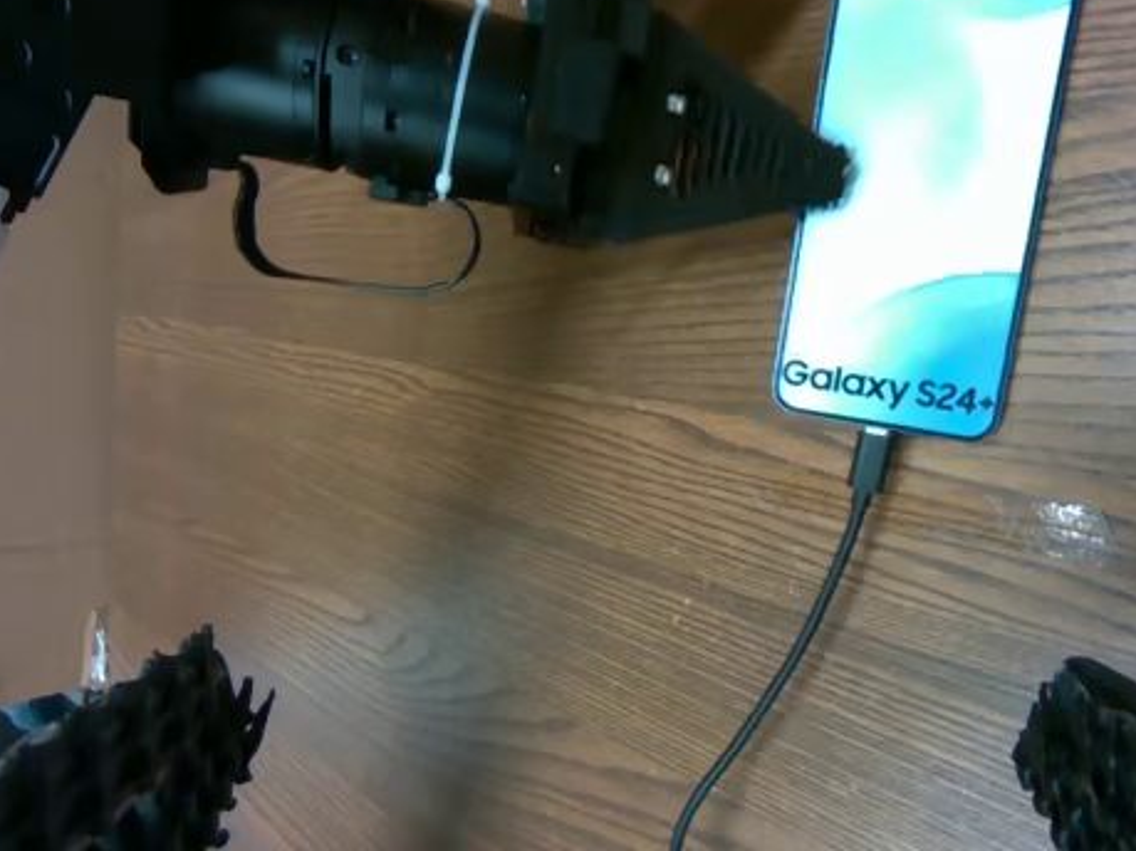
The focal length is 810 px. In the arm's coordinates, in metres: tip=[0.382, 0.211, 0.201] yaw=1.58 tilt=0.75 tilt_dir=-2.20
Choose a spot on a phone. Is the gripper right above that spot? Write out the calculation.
Phone: at (954, 30)
Where the gripper would land: (1044, 505)
Gap right in the picture ≈ -0.028 m
Gap up in the picture ≈ 0.159 m
Picture right, in the arm's axes = (cos(yaw), sin(yaw)) = (cos(1.58), sin(1.58)) = (-0.009, 1.000)
Picture up, in the arm's axes = (-sin(yaw), cos(yaw)) = (-1.000, -0.009)
Move = gap right · picture right + gap up · picture up = -0.028 · (-0.009, 1.000) + 0.159 · (-1.000, -0.009) = (-0.159, -0.029) m
Target = tip + move = (0.382, 0.211) + (-0.159, -0.029) = (0.223, 0.182) m
Length of the move = √((-0.159)² + (-0.029)²) = 0.162 m
Lined up (within 0.02 m)? 0.162 ≥ 0.02, so no
